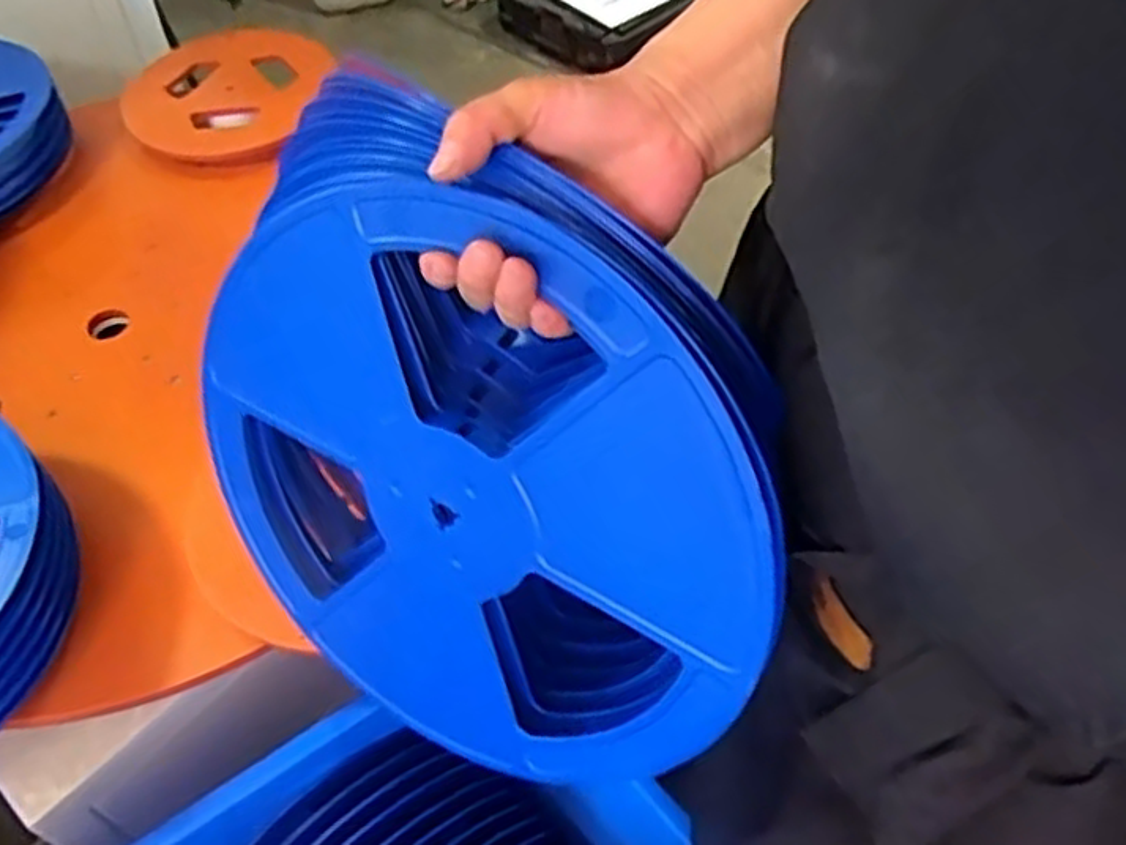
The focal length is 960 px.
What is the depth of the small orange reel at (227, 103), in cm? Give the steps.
Edges: (120, 99), (335, 63)
Physical size ≈ 28.1 cm
Size in the image = √((335 − 120)² + (99 − 63)²) = 218 px
Distance from the camera = focal length × physical size ÷ size in the image = 960 × 28.1 ÷ 218 = 123.7 cm
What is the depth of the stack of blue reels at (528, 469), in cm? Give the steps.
Edges: (221, 292), (780, 623)
Physical size ≈ 33.4 cm
Size in the image = √((780 − 221)² + (623 − 292)²) = 650 px
Distance from the camera = focal length × physical size ÷ size in the image = 960 × 33.4 ÷ 650 = 49.3 cm
